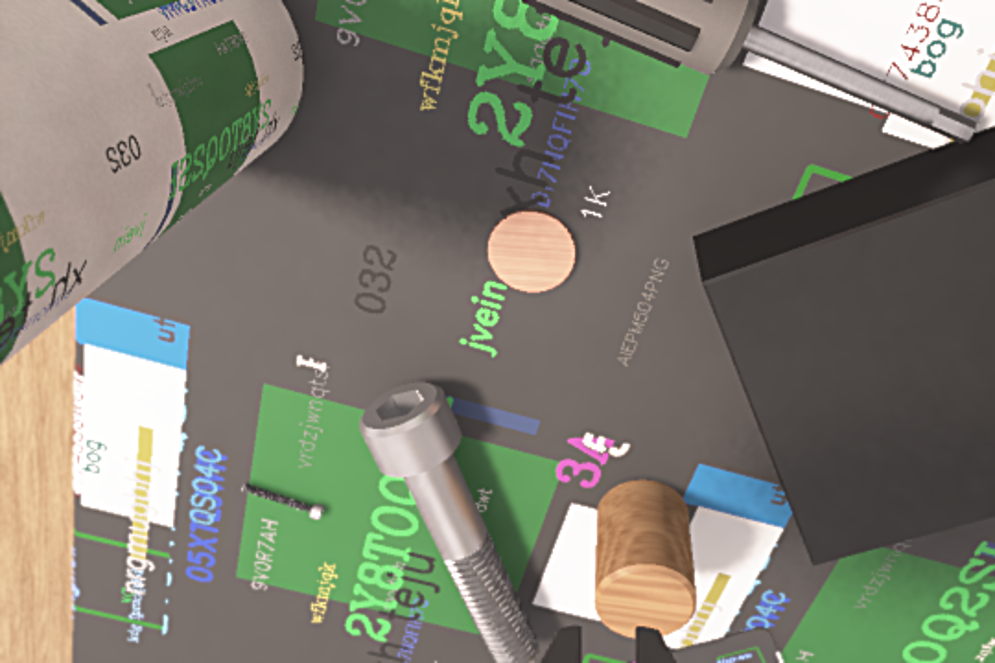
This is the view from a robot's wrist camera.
> How far is it from the fingertips to the coin, in mm? A rough figure will do.
105 mm.
> With a tolerance of 39 mm, is the gripper pointed at the bolt at 448,511? Yes or no?
No.
> Right or left: which way to slide the gripper toward the screwdriver?
Right.
> Is the bolt at 284,500 less than 90 mm from the gripper's fingertips? Yes or no?
No.
> In the wrist-mounted camera's picture, how far above or below the tool's aim does the box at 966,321 appear, in mm? A rough figure will do.
Up 27 mm.
